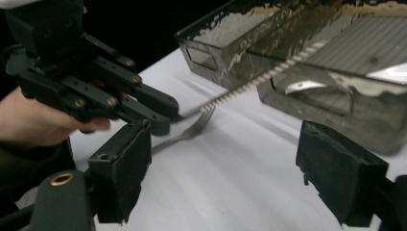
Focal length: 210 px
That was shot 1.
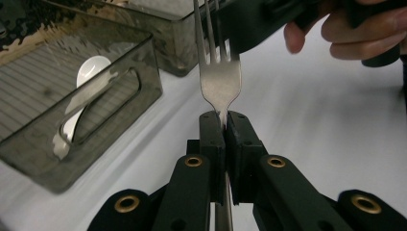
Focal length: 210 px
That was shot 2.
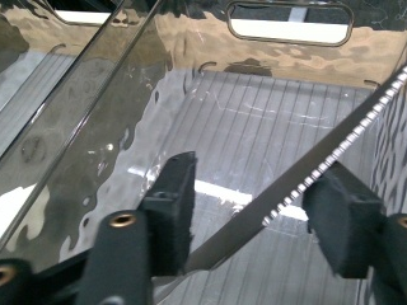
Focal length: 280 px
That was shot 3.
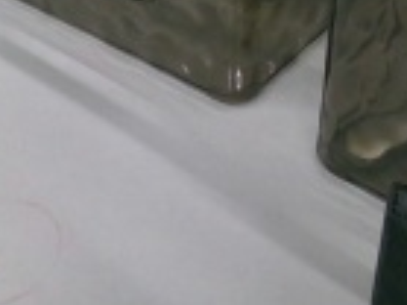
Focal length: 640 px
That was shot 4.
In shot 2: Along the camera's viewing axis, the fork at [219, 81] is 12.6 cm out.
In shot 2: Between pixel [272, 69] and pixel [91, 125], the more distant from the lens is pixel [272, 69].
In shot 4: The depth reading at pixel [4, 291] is 18.1 cm.
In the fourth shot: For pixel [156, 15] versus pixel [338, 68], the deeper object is pixel [156, 15].
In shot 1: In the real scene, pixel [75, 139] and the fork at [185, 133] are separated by 24.1 cm, point to point.
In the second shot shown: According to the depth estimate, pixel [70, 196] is 17.8 cm from the camera.
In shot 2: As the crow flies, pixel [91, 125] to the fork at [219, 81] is 16.8 cm.
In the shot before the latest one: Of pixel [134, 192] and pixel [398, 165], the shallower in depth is pixel [398, 165].
